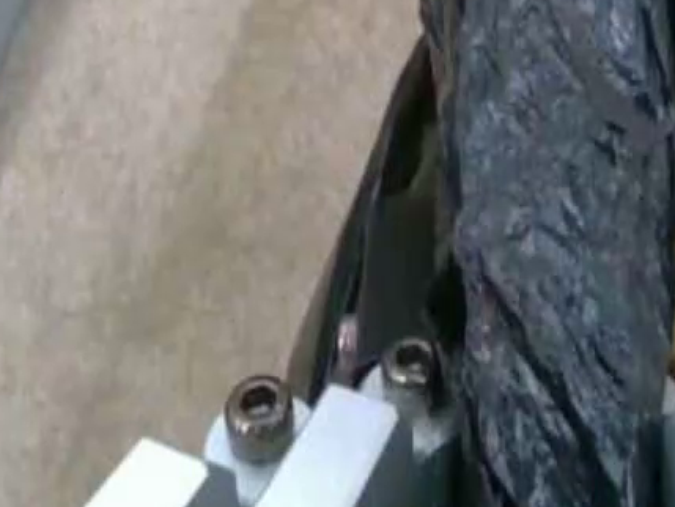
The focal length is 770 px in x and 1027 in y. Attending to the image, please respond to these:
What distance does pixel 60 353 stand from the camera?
1.484 feet

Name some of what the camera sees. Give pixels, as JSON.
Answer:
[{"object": "black bag", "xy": [573, 115]}]

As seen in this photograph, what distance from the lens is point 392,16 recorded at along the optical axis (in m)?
0.52

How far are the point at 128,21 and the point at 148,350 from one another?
0.587 ft

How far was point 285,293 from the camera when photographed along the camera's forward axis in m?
0.46

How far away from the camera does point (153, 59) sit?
51.4cm

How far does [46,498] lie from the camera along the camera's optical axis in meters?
0.43

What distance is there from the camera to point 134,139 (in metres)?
0.49

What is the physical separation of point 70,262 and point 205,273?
8.0cm

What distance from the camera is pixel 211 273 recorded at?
464mm

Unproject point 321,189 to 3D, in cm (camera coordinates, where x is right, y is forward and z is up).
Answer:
(-0.9, 47.7, 3.0)

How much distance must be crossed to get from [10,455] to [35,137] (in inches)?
5.92

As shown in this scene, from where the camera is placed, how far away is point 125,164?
49.0cm

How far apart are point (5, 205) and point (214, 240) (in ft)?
0.42

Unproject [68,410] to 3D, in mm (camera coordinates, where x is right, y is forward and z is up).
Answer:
(-146, 442, -63)
